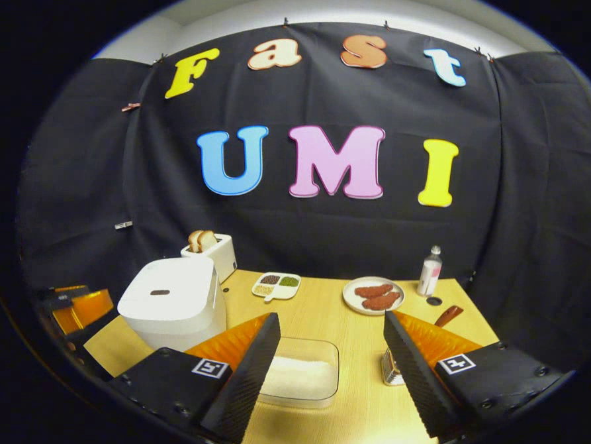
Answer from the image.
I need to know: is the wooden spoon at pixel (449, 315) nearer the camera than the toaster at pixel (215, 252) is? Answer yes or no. Yes.
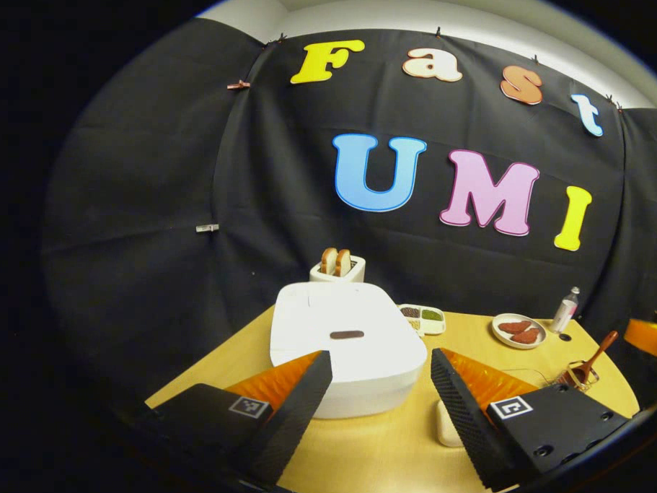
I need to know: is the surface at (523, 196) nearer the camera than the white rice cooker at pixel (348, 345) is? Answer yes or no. No.
